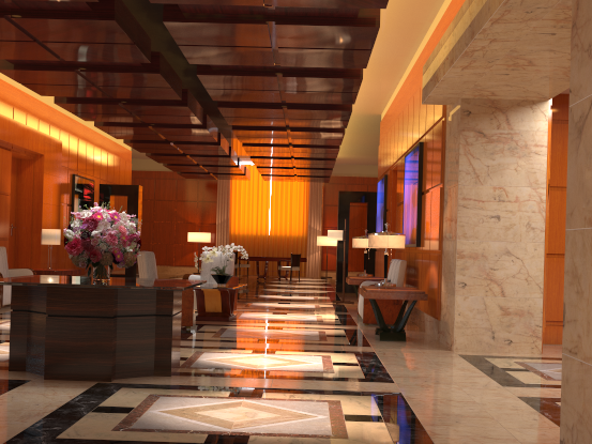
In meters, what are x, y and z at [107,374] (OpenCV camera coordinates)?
(-1.44, 1.17, 7.20)

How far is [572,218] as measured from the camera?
4.50m

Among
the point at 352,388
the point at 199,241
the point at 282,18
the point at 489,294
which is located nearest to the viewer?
the point at 352,388

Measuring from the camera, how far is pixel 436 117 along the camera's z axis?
11887mm

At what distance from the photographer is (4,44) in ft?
35.4

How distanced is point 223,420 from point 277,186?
2921 cm

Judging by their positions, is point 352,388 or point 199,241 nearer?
point 352,388

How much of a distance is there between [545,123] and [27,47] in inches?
232

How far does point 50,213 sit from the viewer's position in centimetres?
1912

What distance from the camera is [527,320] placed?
10.2 m

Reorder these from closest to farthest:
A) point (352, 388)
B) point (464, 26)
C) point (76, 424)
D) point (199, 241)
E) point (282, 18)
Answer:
point (76, 424) → point (352, 388) → point (464, 26) → point (282, 18) → point (199, 241)

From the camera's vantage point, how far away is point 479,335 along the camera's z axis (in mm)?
10201

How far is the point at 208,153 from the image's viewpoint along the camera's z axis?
75.3ft

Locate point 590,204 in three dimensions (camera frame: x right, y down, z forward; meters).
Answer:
(1.30, -0.08, 4.22)

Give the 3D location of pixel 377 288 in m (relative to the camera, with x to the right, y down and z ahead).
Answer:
(0.99, 0.81, 11.52)

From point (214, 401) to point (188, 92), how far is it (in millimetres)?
9614

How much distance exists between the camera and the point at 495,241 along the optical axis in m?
10.2

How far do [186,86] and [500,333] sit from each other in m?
10.2

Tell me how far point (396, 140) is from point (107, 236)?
33.7 feet

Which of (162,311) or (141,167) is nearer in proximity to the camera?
(162,311)

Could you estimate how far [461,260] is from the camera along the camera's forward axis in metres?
10.2

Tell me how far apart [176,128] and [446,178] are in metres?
8.31
